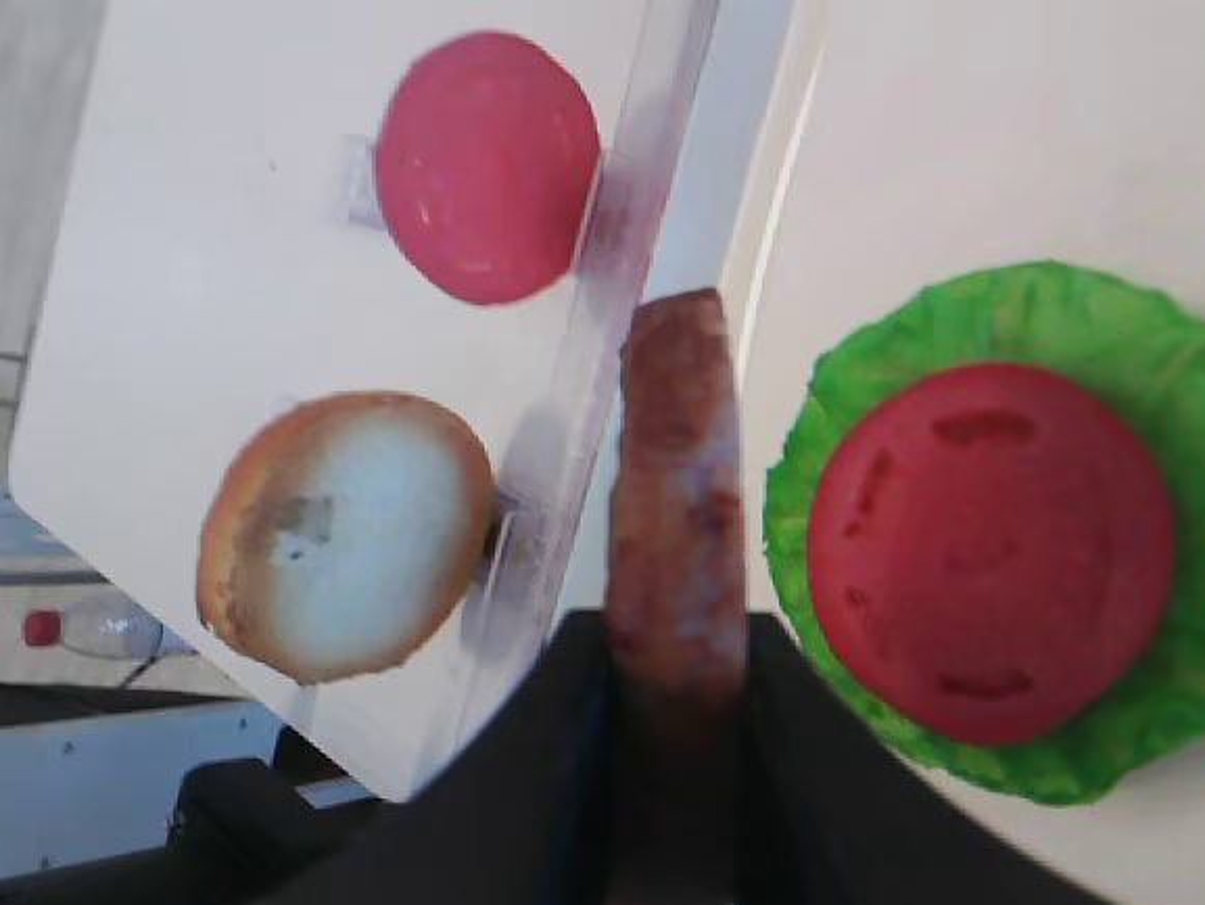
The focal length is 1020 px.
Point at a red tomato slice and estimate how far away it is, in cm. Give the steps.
Position in the image: (993, 523)
Endpoints: (860, 679), (1120, 419)
Size in the image = √((1120 − 860)² + (679 − 419)²) = 368 px
True size ≈ 8.1 cm
Distance from the camera = focal length × true size ÷ size in the image = 1020 × 8.1 ÷ 368 = 22.5 cm
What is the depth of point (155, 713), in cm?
102.2
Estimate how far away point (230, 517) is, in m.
0.286
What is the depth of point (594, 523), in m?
0.312
